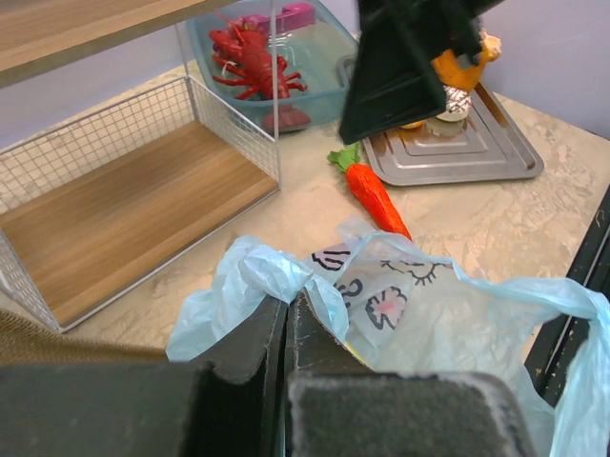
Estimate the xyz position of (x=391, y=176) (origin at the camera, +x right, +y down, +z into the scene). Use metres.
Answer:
(0.110, -0.076, 0.512)

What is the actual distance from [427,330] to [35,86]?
0.63 metres

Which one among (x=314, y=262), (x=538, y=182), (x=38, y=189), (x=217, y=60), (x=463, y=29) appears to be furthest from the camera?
(x=217, y=60)

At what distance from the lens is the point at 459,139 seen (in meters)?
0.58

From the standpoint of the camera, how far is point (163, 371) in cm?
3.4

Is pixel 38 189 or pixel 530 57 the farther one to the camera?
pixel 530 57

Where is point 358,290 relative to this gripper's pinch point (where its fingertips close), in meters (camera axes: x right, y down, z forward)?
(0.056, 0.034, 0.221)

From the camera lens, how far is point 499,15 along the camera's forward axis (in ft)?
2.07

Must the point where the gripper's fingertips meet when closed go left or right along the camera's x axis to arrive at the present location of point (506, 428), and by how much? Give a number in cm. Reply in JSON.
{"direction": "right", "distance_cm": 2.5}

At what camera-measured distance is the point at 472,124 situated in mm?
604

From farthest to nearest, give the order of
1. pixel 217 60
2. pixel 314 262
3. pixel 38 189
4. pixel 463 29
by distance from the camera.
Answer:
pixel 217 60 → pixel 38 189 → pixel 314 262 → pixel 463 29

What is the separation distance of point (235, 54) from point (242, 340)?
2.059 feet

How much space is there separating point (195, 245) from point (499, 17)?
632mm

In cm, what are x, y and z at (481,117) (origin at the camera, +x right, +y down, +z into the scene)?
(28.5, -19.0, 61.5)

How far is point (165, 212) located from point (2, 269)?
0.559ft

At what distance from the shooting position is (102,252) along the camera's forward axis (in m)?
0.42

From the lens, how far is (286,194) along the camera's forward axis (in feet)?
1.62

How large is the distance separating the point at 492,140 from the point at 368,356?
42.1 cm

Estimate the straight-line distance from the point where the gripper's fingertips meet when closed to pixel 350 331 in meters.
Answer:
0.22

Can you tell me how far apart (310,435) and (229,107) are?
0.49m

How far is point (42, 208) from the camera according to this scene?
0.45 m

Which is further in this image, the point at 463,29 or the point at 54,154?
the point at 54,154

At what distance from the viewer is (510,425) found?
0.102 ft

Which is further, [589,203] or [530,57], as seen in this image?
[530,57]

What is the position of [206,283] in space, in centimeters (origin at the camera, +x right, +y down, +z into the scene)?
(-11.6, 5.7, 41.0)

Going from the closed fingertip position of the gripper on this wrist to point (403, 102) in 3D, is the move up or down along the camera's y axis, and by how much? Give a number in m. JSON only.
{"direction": "up", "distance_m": 0.104}

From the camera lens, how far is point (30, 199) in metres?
0.46
